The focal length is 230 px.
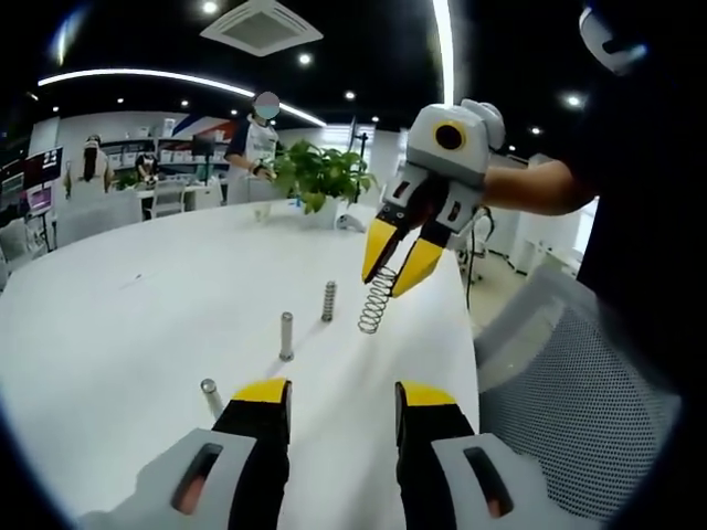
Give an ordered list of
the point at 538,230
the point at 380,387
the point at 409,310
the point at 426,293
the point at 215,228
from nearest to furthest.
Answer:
the point at 380,387 → the point at 409,310 → the point at 426,293 → the point at 215,228 → the point at 538,230

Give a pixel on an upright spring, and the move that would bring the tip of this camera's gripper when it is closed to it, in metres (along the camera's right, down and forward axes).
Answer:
[328, 301], offset (-0.033, -0.021, 0.197)

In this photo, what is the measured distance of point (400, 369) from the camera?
25.3 centimetres

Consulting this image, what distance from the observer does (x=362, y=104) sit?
3738mm

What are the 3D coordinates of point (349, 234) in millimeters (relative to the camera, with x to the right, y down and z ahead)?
(-3, -141, 833)

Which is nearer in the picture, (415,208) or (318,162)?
(415,208)

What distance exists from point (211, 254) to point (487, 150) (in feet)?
1.837

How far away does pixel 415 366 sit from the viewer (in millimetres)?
260

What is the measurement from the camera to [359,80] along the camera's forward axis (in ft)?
9.681

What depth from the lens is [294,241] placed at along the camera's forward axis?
0.664 m

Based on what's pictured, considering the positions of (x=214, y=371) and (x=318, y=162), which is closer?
(x=214, y=371)

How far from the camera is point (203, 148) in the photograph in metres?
2.739

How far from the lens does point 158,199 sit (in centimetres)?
189.6

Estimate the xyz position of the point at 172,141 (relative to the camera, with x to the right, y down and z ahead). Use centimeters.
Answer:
(-342.1, -254.6, 298.1)

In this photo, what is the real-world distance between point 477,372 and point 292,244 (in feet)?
1.789

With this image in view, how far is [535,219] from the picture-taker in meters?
3.318

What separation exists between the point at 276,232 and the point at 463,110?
0.676m

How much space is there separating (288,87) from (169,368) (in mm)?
4909
